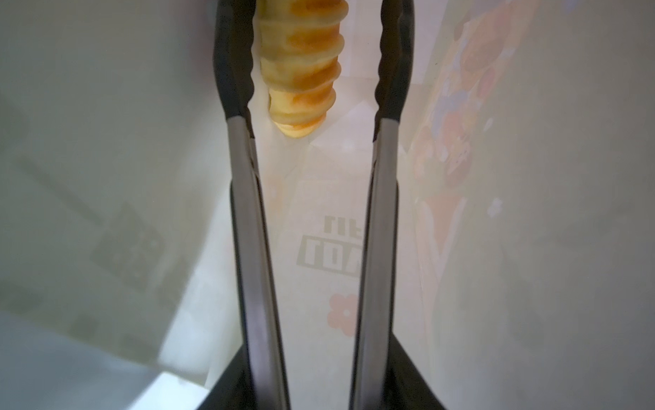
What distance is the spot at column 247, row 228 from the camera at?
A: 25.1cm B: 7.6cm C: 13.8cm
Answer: B
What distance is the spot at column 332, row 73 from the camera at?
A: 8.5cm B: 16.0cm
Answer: B
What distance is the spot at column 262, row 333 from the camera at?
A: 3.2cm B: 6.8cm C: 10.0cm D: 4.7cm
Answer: B
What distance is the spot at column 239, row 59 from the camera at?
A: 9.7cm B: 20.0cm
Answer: A
